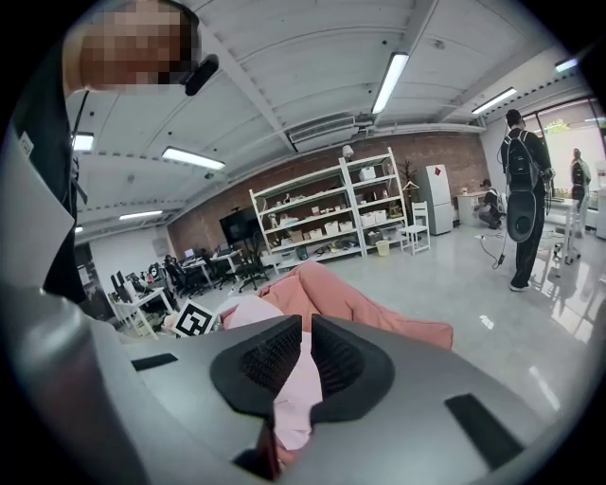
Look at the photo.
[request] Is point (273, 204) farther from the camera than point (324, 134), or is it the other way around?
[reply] point (273, 204)
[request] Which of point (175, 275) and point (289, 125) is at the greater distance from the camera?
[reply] point (175, 275)
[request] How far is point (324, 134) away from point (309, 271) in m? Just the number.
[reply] 3.12
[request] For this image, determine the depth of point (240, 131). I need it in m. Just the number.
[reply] 2.08
